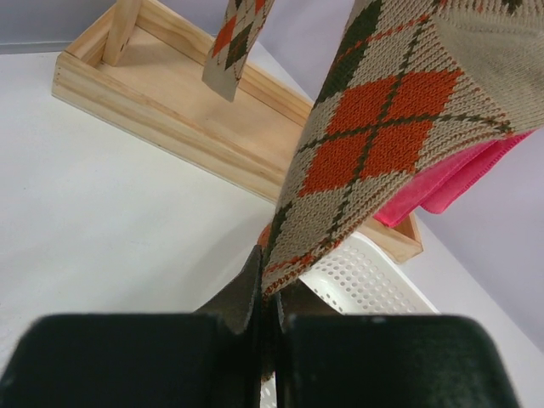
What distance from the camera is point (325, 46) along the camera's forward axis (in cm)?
70.5

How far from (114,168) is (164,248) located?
0.10 metres

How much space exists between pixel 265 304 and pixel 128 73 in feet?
1.51

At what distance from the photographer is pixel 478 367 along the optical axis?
0.03m

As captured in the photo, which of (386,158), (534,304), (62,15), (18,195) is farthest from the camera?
(534,304)

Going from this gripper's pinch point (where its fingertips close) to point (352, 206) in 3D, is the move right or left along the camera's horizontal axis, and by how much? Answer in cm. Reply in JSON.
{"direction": "right", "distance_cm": 2.5}

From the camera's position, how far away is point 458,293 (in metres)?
0.65

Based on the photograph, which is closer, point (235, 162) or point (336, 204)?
point (336, 204)

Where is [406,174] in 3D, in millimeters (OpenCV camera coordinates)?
(37, -8, 89)

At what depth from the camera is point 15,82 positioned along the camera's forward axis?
348 mm

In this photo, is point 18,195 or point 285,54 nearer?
point 18,195

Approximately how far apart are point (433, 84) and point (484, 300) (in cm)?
76.9

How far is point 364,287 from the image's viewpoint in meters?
0.43

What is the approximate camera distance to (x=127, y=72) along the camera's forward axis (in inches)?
17.63

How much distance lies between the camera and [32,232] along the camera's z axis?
0.28m

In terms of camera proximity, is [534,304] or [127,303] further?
[534,304]

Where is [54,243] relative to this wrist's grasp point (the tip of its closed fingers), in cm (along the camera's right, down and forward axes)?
(-18.6, 1.3, 13.7)

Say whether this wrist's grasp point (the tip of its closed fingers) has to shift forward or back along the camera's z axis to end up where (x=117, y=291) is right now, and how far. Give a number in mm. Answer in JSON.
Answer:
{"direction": "forward", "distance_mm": 145}

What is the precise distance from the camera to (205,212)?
1.314ft

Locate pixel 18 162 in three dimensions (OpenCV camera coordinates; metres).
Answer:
(-0.235, -0.039, 0.305)

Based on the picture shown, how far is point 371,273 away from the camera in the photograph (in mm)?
420

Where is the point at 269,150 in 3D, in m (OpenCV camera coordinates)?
(-0.002, -0.088, 0.538)

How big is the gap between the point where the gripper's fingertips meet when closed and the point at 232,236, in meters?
0.26

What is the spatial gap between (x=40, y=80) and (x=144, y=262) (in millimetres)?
241

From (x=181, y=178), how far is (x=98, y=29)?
201mm

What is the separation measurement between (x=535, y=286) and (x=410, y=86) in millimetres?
822

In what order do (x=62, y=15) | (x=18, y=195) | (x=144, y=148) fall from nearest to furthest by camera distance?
1. (x=18, y=195)
2. (x=144, y=148)
3. (x=62, y=15)
